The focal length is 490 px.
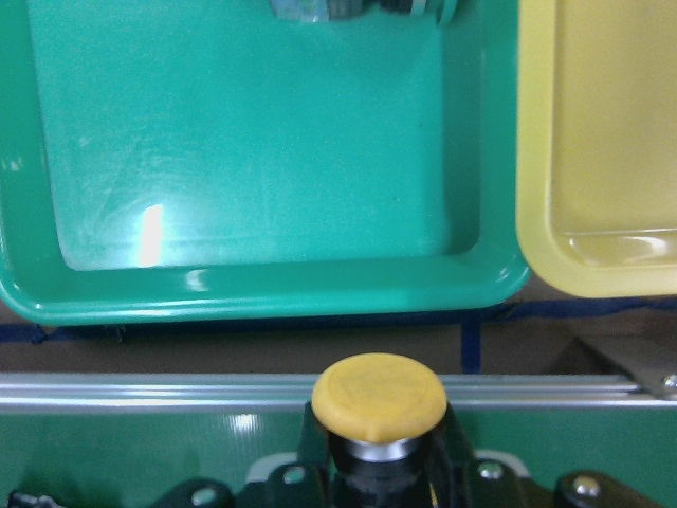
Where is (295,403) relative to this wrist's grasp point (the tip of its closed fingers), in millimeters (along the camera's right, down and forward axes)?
(-29, -1, 26)

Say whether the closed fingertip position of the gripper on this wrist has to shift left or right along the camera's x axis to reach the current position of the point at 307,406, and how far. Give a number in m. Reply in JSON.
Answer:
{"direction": "left", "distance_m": 0.022}

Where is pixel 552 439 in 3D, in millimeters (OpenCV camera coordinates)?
(80, 70, 185)

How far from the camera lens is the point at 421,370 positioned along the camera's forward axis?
0.151 m

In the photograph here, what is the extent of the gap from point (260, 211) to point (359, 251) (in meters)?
0.052

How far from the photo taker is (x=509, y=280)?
221 mm

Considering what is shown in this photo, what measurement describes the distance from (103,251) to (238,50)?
0.119 metres

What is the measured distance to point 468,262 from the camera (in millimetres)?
236

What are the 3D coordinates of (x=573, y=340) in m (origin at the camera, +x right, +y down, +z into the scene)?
(0.119, 0.044, 0.251)

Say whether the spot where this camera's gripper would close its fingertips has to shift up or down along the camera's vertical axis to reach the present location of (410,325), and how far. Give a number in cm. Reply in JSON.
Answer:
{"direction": "up", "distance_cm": 2.1}

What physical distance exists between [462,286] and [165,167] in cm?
15.2

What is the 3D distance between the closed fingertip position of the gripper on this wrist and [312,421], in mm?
28

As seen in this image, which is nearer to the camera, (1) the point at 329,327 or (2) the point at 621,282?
(2) the point at 621,282

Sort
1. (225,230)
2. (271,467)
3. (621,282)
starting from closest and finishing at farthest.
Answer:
(271,467) < (621,282) < (225,230)

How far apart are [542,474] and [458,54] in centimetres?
18.2

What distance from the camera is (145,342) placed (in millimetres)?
257

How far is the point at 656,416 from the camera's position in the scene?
0.183 metres

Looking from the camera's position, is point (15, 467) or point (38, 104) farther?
point (38, 104)

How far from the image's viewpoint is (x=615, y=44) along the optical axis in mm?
224

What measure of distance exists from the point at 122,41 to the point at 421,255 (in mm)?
174

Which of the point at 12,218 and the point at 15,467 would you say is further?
the point at 12,218

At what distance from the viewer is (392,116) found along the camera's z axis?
9.16 inches

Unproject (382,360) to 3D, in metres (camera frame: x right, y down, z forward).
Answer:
(0.013, 0.034, 0.156)

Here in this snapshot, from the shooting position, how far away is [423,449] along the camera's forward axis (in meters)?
0.133

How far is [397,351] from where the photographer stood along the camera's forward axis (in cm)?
25.5

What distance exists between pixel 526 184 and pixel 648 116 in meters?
0.076

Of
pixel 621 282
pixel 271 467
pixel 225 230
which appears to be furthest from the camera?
pixel 225 230
